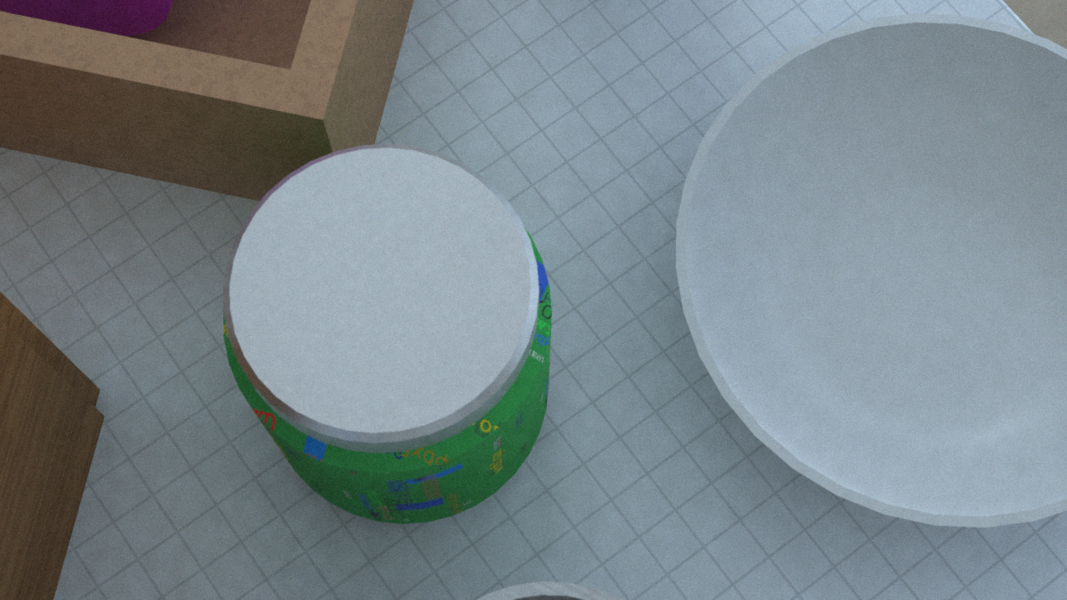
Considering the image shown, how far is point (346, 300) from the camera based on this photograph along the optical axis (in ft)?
1.233

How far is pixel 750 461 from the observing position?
1.520 ft

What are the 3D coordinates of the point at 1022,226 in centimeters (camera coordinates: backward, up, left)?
(-48.2, 2.3, -15.3)

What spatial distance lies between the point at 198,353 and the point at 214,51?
0.334ft

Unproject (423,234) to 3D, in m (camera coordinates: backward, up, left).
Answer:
(-0.381, 0.016, 0.027)

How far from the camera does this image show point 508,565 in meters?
0.453

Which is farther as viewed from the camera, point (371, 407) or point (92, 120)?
point (92, 120)

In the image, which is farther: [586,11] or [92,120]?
[586,11]

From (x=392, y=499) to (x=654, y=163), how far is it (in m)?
0.147

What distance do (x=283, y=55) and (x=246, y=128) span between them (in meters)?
0.075

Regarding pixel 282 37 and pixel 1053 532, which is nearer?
pixel 1053 532

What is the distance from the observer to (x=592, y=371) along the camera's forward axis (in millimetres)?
472

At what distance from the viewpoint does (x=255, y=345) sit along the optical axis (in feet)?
1.221

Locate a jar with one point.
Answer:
(391, 331)

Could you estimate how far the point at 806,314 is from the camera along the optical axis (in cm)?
47.3

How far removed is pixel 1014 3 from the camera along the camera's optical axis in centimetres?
109.3

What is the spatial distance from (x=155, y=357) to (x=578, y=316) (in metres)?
0.131

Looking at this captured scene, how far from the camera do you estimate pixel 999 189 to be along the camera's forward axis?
48.4 centimetres
